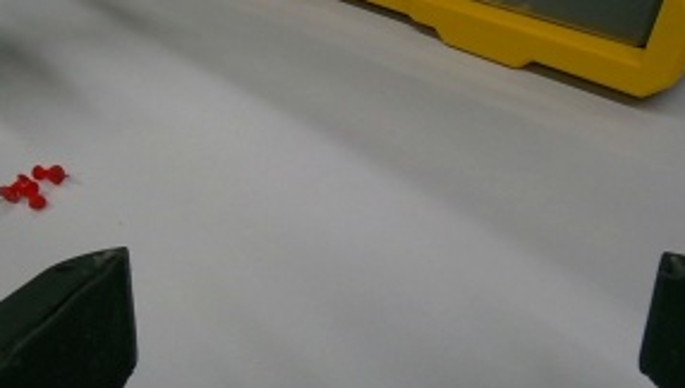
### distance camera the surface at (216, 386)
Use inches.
I'd say 6.7 in.

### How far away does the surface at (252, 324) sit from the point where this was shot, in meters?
About 0.186 m.

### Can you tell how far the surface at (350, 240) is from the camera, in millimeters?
I'd estimate 212 mm.

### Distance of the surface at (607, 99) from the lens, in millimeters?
Maybe 270 mm.

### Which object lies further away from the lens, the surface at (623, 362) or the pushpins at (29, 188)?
I'd go with the pushpins at (29, 188).

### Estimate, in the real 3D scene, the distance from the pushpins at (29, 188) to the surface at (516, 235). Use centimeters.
About 22.3 cm apart.

